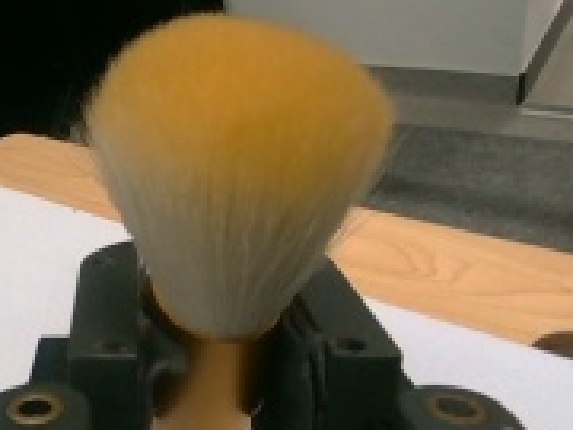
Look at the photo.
From the camera's viewpoint, is the point at (421, 135) closer in than the point at (58, 7)? Reply YES or NO.
NO
Checking: how far is the orange ferrule at (202, 422) from my camera right now? Round it.
I'd say 9 centimetres.
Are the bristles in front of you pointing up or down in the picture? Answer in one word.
Up
which one closer to camera, the point at (517, 329) or the point at (163, 351)?
The nearer one is the point at (163, 351).
Length of the straight line joining the orange ferrule at (202, 422) and the point at (58, 234)? Round it.
Approximately 44 centimetres.
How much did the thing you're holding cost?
I can't tell its price from the photo.
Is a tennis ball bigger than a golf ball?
Yes, a tennis ball is bigger than a golf ball.
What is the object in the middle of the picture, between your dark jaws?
A soft-bristled brush
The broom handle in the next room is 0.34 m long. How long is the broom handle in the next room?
0.34 m
